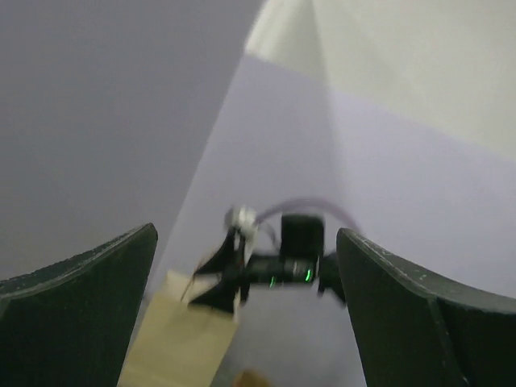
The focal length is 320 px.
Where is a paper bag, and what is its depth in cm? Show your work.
Position in the image: (178, 350)
Opposite edges: (141, 325), (221, 359)
Size in pixels = √((221 - 141)² + (359 - 325)²) = 87 px
Physical size ≈ 20.8 cm
Distance from the camera = focal length × physical size / size in pixels = 320 × 20.8 / 87 = 76.5 cm
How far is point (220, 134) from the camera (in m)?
1.010
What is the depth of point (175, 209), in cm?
105.5
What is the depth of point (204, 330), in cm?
74.1
